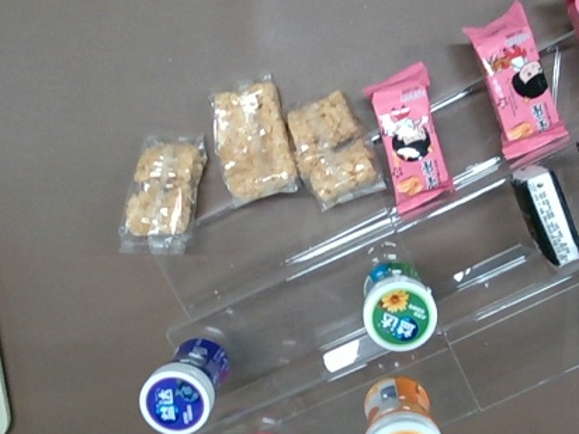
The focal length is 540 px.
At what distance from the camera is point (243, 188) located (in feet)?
1.72

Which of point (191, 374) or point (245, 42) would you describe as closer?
point (191, 374)

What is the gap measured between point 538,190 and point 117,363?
0.47m

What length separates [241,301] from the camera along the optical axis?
1.904 feet

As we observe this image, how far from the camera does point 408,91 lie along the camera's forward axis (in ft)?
1.55

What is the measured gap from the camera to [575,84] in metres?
0.51

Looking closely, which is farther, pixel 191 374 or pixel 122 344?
pixel 122 344

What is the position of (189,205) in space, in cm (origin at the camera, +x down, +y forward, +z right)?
(-1.0, 54.9, -9.7)

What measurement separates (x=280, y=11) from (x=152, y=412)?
15.15 inches

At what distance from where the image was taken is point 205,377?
43.5 centimetres

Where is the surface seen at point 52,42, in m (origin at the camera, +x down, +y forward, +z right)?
(-0.172, 0.577, -0.233)

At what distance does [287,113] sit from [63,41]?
0.764 ft

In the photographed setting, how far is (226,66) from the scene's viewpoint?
557mm

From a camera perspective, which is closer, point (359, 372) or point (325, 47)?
point (359, 372)

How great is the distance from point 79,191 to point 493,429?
512 mm

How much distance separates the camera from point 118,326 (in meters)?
0.60

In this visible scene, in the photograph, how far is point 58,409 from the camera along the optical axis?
2.037 ft

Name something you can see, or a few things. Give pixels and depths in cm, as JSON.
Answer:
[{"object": "riser", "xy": [419, 395], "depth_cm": 39.8}, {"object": "green gum", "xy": [398, 312], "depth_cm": 39.3}]
